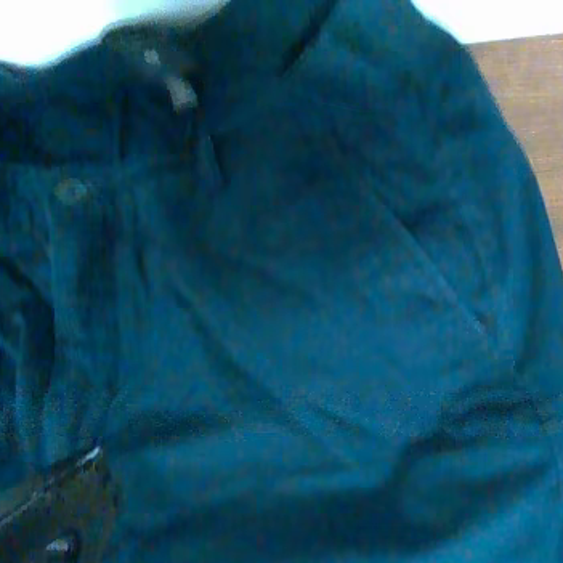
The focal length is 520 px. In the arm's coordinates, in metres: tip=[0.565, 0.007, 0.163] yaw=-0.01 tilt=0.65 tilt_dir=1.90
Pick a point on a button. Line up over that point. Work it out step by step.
Button: pixel (71, 191)
Where the gripper would land: (439, 419)
Error right in the picture ≈ -0.218 m
Error up in the picture ≈ 0.131 m
Picture right, in the arm's axes = (cos(yaw), sin(yaw)) = (cos(-0.01), sin(-0.01)) = (1.000, -0.010)
Picture up, in the arm's axes = (-sin(yaw), cos(yaw)) = (0.010, 1.000)
Move = error right × picture right + error up × picture up = -0.218 × (1.000, -0.010) + 0.131 × (0.010, 1.000) = (-0.217, 0.133) m
New position = tip + move = (0.565, 0.007) + (-0.217, 0.133) = (0.348, 0.140) m
Distance to move = √((-0.217)² + 0.133²) = 0.255 m
Lined up before the move (within 0.02 m)? 0.255 ≥ 0.02, so no
